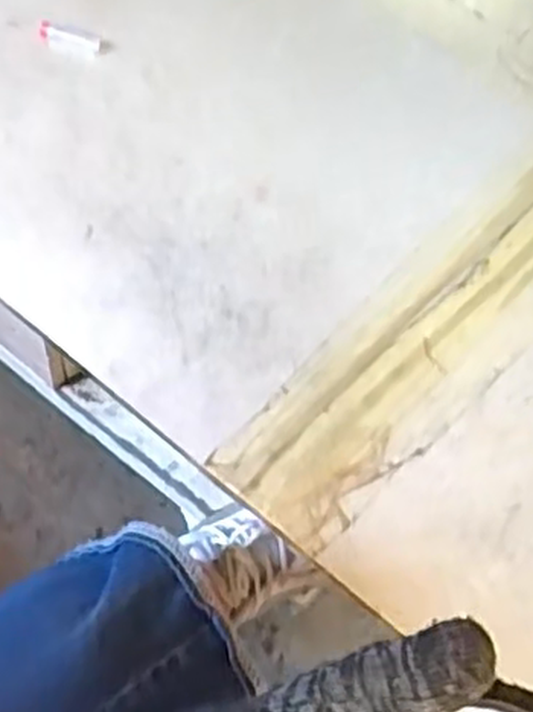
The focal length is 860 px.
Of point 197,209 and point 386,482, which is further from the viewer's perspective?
point 197,209

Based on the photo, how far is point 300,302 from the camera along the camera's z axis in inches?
21.13

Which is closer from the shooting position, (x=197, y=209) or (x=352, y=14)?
(x=197, y=209)

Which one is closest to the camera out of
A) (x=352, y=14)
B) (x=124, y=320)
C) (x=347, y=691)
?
(x=347, y=691)

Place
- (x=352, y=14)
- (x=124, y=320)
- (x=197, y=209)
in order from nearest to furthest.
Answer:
(x=124, y=320), (x=197, y=209), (x=352, y=14)

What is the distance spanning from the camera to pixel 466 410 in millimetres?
506

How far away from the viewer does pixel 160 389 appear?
49.4 centimetres

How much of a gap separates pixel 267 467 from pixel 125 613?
0.152 metres

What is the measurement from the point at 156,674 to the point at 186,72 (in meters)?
0.467

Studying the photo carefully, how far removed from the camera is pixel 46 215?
1.849 feet

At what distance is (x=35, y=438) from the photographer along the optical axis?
3.122 ft

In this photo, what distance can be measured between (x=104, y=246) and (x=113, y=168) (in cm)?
6.9

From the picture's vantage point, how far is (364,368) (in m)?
0.514

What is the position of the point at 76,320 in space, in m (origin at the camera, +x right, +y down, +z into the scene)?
(-0.115, -0.021, 0.518)

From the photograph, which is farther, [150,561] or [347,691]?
[150,561]

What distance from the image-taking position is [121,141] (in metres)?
0.607

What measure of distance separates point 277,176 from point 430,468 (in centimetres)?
23.3

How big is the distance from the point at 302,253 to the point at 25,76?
258 mm

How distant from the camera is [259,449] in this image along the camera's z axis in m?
0.481

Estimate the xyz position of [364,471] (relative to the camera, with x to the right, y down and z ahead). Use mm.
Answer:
(54, 64, 481)

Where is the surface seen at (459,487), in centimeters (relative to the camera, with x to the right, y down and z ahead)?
(10.7, 7.2, 48.1)

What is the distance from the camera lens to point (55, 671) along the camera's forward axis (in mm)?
322

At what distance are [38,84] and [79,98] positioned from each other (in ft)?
0.111
